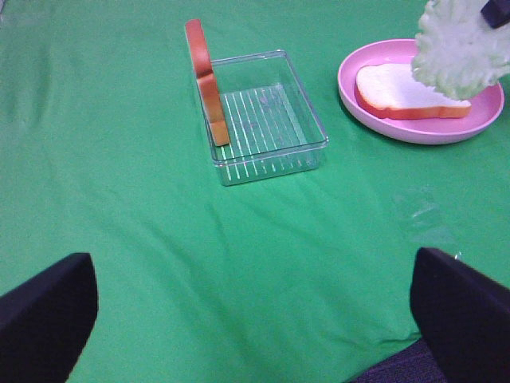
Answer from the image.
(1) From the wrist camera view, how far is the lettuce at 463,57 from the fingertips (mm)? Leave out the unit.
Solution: 387
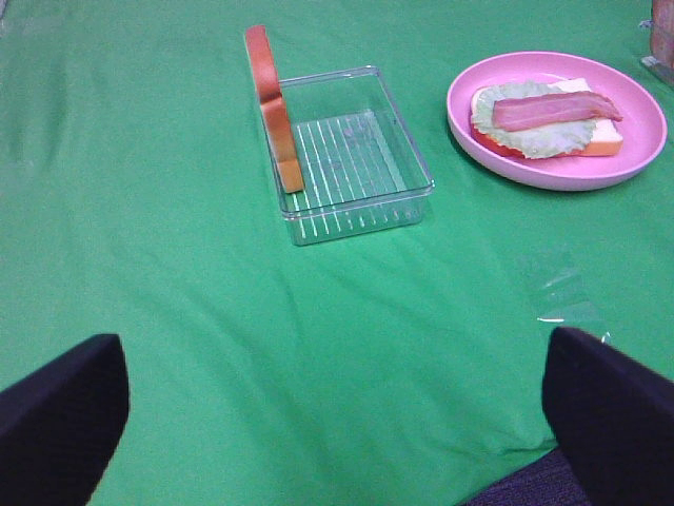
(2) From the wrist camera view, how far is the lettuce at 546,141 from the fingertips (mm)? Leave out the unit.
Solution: 441
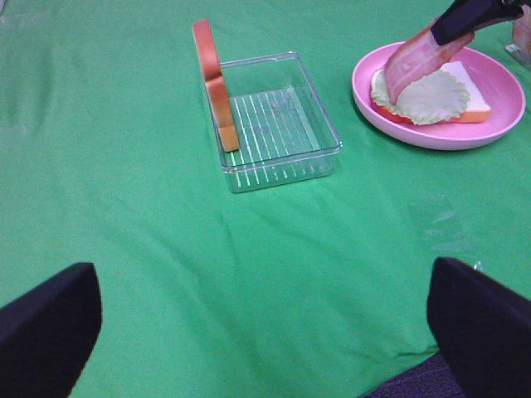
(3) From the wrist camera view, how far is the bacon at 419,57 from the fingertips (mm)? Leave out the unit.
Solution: 414
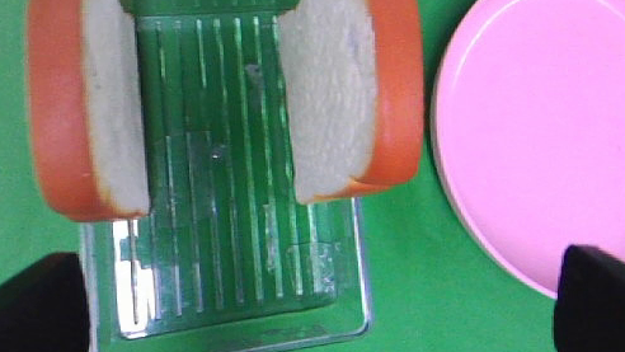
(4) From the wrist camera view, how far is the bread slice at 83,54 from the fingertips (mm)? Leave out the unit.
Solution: 138
